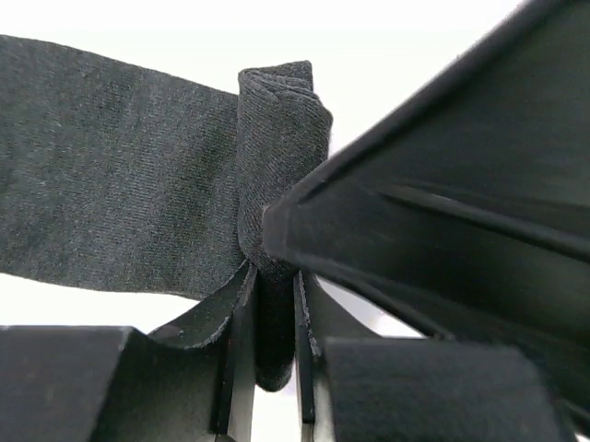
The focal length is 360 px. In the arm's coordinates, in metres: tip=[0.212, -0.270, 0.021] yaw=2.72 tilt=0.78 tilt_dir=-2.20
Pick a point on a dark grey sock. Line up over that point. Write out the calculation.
Dark grey sock: at (120, 175)
Where the gripper would land: (279, 266)
Offset right in the picture ≈ -0.063 m
Offset up in the picture ≈ 0.038 m
Picture right, in the arm's axes = (cos(yaw), sin(yaw)) = (cos(2.72), sin(2.72)) = (-0.912, 0.409)
Picture up, in the arm's axes = (-sin(yaw), cos(yaw)) = (-0.409, -0.912)
Move = offset right × picture right + offset up × picture up = -0.063 × (-0.912, 0.409) + 0.038 × (-0.409, -0.912) = (0.042, -0.060) m
New position = tip + move = (0.212, -0.270) + (0.042, -0.060) = (0.254, -0.330) m
Length of the move = √(0.042² + (-0.060)²) = 0.073 m
Lined up before moving (within 0.02 m)? 0.073 ≥ 0.02, so no
